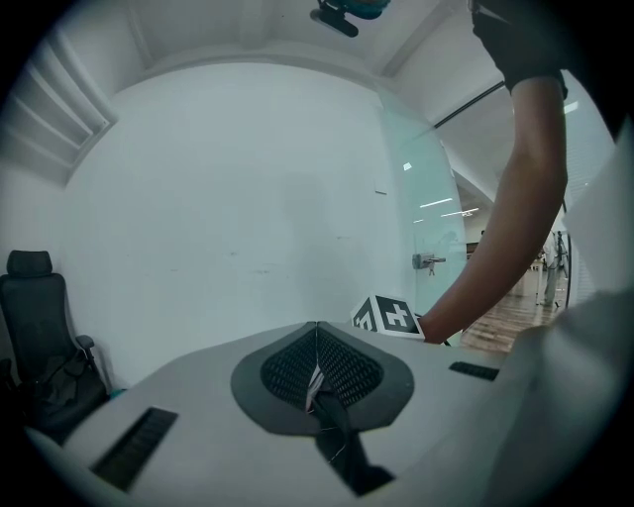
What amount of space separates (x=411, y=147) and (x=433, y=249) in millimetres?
842

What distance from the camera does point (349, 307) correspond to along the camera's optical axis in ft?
2.39

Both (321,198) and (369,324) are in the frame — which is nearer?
(369,324)

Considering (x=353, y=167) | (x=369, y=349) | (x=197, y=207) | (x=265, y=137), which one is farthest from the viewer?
(x=353, y=167)

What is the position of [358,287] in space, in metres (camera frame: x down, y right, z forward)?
(0.189, 0.218, 0.749)

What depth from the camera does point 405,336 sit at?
0.14 metres

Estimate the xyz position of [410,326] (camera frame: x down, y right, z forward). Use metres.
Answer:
(0.089, 0.112, 0.149)

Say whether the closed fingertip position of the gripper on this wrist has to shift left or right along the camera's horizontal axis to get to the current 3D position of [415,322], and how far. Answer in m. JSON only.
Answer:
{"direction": "right", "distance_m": 0.116}

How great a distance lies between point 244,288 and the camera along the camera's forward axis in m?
0.59

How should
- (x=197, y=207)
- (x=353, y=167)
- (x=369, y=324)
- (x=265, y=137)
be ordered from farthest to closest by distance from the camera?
1. (x=353, y=167)
2. (x=265, y=137)
3. (x=197, y=207)
4. (x=369, y=324)

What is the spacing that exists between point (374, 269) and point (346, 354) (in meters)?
0.78

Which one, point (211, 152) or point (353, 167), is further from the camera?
point (353, 167)

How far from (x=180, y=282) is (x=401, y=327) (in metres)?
0.77

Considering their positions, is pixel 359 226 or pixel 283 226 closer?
pixel 283 226

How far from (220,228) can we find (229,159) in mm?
334

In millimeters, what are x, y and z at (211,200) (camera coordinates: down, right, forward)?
(-224, -459, 560)

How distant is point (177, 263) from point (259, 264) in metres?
0.37

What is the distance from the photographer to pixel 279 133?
0.66 metres

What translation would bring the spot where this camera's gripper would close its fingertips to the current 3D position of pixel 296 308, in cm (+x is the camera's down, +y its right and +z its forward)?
(20.6, -9.6, 54.1)

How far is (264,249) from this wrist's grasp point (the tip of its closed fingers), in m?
0.57

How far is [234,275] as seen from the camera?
0.58m

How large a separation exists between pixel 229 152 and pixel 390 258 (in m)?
1.03

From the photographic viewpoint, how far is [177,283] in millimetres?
501

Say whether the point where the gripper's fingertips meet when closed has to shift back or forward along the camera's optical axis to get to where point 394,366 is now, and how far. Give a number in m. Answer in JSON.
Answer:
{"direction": "back", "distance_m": 0.057}

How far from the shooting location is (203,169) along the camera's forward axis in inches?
21.47

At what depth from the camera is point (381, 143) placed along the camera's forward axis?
0.86 m

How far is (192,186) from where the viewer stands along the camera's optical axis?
53.1 centimetres
